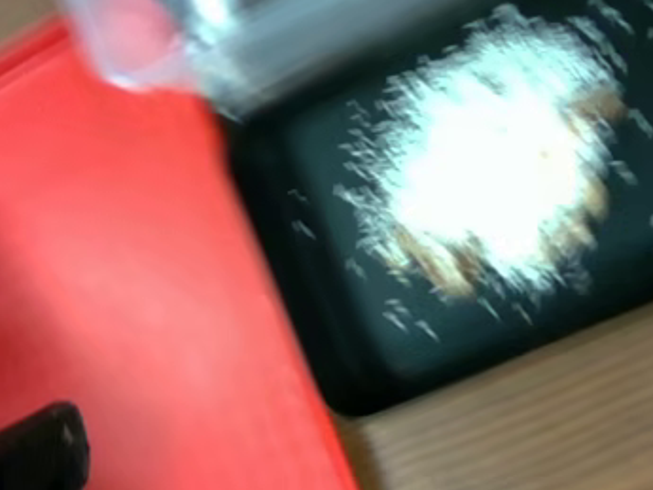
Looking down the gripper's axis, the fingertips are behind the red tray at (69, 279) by 29.0 centimeters.
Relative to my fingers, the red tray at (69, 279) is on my left.
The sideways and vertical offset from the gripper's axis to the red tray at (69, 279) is 21.6 centimeters to the left and 14.7 centimeters down.
